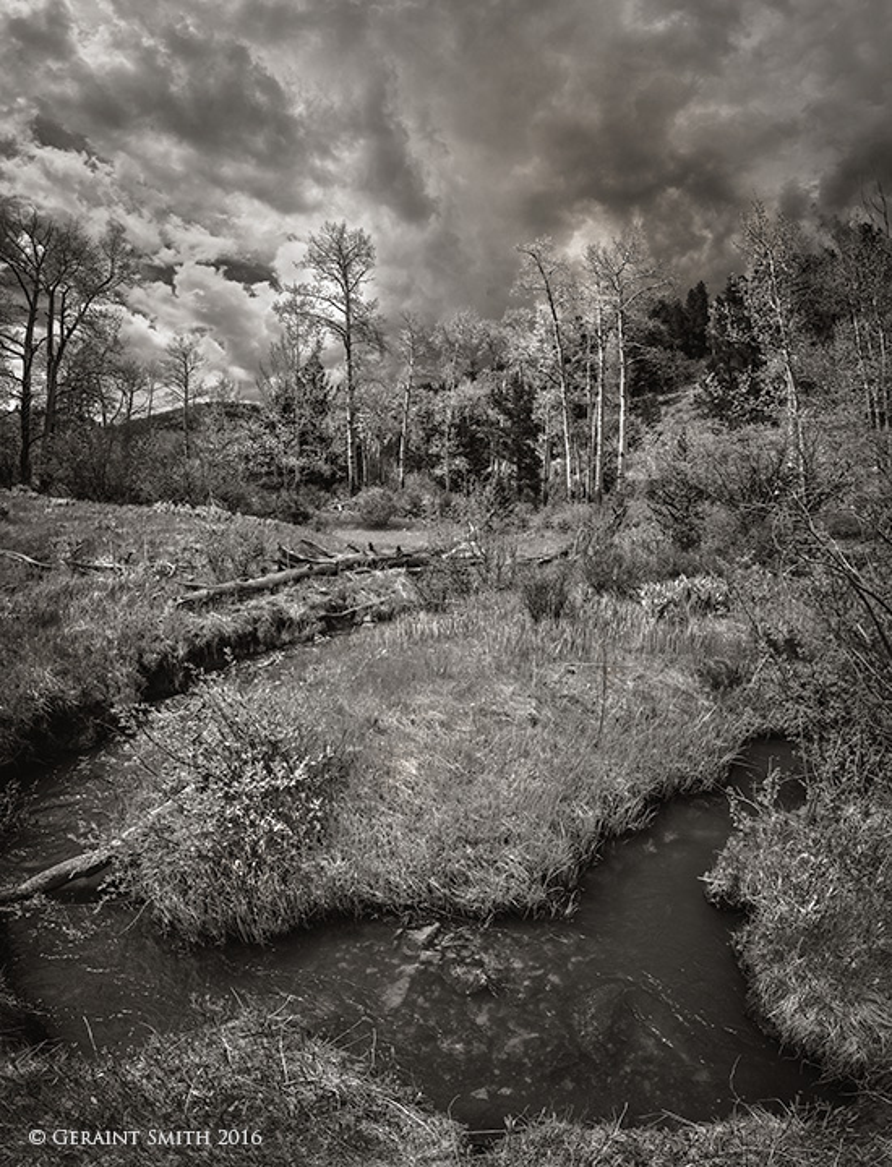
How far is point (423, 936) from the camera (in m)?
3.66
